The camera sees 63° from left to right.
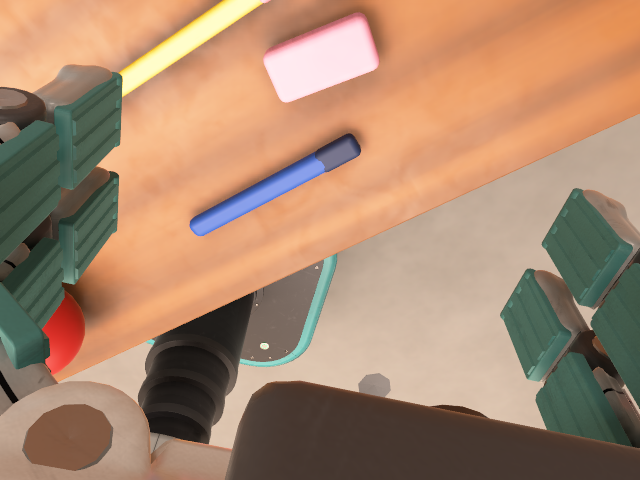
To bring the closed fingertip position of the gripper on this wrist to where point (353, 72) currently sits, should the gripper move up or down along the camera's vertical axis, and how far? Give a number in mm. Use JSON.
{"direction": "up", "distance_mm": 82}

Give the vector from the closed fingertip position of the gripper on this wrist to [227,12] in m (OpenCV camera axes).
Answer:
(-0.053, -0.111, 0.129)

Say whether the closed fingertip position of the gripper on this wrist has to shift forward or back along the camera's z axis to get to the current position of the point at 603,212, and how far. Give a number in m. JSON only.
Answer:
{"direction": "back", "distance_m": 0.018}

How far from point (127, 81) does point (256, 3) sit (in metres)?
0.087

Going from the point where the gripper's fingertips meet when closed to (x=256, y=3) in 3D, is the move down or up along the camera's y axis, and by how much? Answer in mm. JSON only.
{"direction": "up", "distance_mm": 115}

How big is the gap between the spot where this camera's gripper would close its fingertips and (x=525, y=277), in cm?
6.1

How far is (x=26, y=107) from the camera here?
10.2 cm

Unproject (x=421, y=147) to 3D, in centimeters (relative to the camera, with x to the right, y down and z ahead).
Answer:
(6.3, -5.7, 32.7)

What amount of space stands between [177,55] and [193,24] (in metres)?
0.020

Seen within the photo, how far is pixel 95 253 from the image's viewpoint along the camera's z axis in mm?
141

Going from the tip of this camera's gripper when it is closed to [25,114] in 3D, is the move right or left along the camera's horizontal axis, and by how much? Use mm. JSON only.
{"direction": "left", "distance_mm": 60}

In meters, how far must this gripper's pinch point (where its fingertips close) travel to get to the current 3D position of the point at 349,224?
0.212

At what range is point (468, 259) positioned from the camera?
4.333 ft

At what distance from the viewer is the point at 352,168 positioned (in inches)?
13.28

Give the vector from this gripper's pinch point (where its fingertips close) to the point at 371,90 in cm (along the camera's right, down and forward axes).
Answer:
(2.6, -7.9, 16.0)

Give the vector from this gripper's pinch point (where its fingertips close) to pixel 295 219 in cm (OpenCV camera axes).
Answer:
(-2.1, -0.5, 21.1)

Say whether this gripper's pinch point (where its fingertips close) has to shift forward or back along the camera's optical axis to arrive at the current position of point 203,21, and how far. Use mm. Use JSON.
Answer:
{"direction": "forward", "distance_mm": 132}

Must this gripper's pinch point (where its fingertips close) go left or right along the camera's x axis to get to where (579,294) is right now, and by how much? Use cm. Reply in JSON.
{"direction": "right", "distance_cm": 5.9}

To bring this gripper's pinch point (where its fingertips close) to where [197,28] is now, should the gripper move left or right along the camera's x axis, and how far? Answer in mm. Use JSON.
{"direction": "left", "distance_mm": 70}
